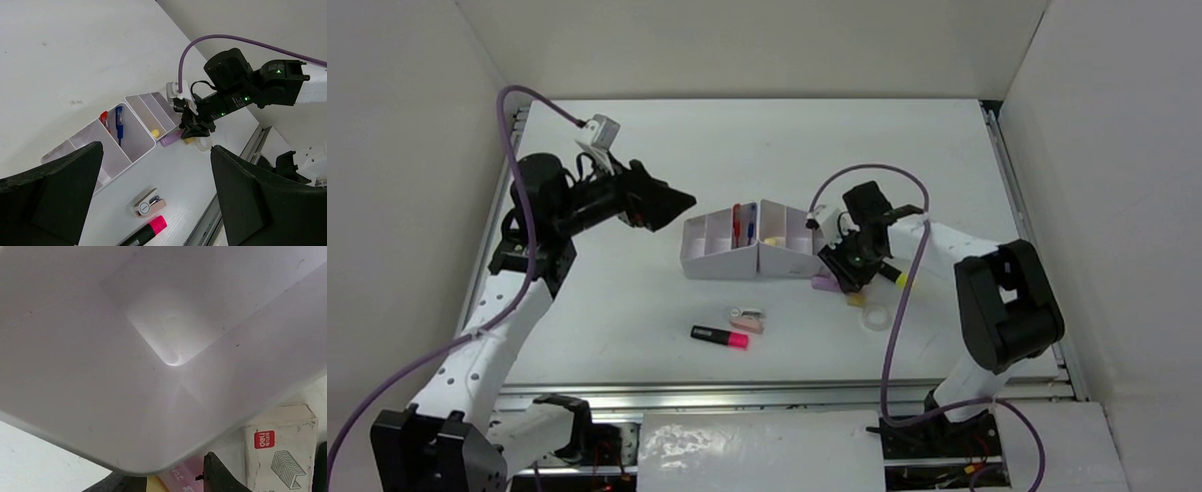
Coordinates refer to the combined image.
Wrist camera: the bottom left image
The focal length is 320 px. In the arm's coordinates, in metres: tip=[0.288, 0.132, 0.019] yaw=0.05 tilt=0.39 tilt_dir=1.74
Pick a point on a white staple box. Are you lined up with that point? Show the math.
White staple box: at (281, 456)
Spot straight below the gripper: (175, 448)
Error right in the picture: about 0.048 m
Error up in the picture: about 0.007 m (measured in the arm's xy plane; from this camera angle, the point appears below the landing spot)
Picture right, in the arm's axes = (cos(yaw), sin(yaw)) = (cos(0.05), sin(0.05)) = (0.999, 0.050)
Picture up, in the arm's axes = (-sin(yaw), cos(yaw)) = (-0.050, 0.999)
Move = error right * picture right + error up * picture up = 0.048 * (0.999, 0.050) + 0.007 * (-0.050, 0.999) = (0.048, 0.009) m
Target = tip + move = (0.288, 0.132) + (0.048, 0.009) = (0.336, 0.141) m
Length of the move = sqrt(0.048^2 + 0.009^2) = 0.049 m
Lined up (within 0.02 m)? 0.049 >= 0.02, so no
